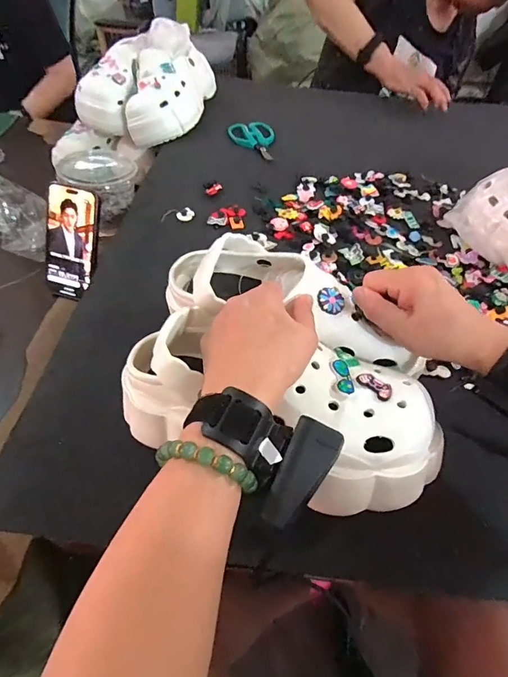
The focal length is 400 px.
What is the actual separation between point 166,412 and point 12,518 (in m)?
0.180

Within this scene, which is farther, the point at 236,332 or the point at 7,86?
the point at 7,86

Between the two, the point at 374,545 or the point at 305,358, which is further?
the point at 374,545

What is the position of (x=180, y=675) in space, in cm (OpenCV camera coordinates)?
(-3.7, 16.9, 20.2)

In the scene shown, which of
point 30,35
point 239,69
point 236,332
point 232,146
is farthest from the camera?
point 239,69

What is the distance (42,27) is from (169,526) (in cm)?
133.5

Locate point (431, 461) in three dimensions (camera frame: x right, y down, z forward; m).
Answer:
(0.136, 0.094, 0.309)

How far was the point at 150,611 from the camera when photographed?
7.98 inches

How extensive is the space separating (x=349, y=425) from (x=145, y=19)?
8.711ft

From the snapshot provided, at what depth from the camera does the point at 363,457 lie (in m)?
0.291

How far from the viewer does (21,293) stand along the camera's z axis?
62.2 cm

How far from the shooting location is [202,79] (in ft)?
2.519

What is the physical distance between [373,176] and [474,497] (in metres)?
0.511

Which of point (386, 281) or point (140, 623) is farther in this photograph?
point (386, 281)

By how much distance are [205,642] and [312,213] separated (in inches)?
20.90

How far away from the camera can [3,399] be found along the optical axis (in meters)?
0.512

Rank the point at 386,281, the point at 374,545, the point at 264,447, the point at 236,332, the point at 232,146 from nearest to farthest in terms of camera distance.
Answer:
the point at 264,447
the point at 236,332
the point at 386,281
the point at 374,545
the point at 232,146

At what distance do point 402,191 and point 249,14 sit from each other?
202.4 cm

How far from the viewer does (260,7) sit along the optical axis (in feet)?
6.787

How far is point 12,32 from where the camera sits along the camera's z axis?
40.69 inches

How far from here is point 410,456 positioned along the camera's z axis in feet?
0.977

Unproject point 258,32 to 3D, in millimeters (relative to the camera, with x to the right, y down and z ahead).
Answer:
(22, -1383, 1821)

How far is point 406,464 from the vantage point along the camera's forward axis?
29.5cm
